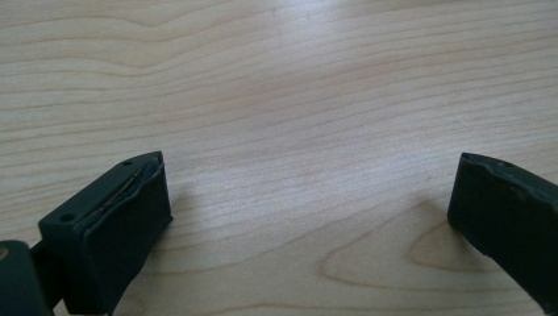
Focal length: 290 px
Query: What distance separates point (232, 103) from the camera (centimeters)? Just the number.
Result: 11.6
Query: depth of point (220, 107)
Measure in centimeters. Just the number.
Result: 11.5
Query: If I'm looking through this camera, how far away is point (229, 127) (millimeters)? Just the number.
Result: 111
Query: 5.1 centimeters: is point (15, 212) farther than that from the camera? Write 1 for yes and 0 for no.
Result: 1
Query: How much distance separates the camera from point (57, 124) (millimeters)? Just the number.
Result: 113
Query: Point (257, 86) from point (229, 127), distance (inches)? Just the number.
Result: 0.9
